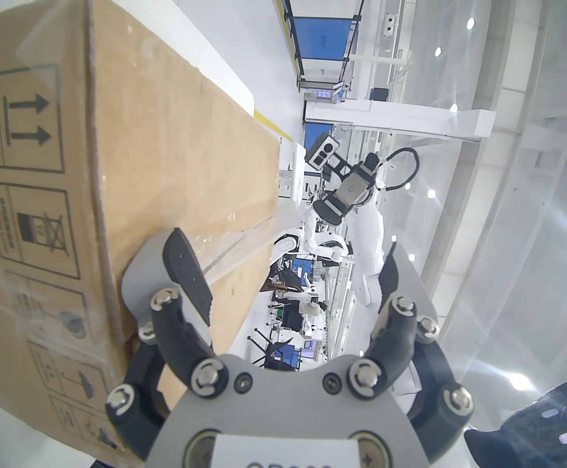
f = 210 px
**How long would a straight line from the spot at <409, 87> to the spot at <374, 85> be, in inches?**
approximately 33 in

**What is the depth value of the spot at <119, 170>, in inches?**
approximately 3 in

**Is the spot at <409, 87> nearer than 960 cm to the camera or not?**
yes

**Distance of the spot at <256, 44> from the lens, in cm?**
approximately 224 cm

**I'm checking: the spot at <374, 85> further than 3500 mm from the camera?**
yes

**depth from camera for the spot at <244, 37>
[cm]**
approximately 194 cm

